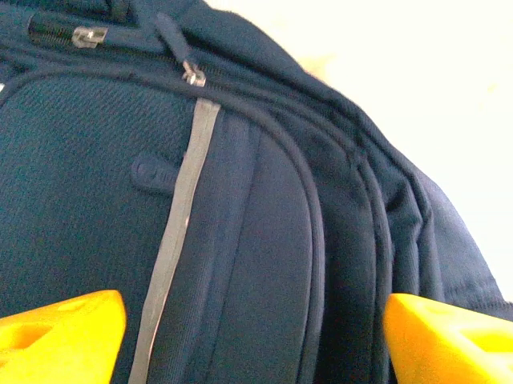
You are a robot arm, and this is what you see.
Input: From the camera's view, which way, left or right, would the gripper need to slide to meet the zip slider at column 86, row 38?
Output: left
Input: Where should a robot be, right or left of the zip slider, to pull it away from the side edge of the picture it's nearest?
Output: right
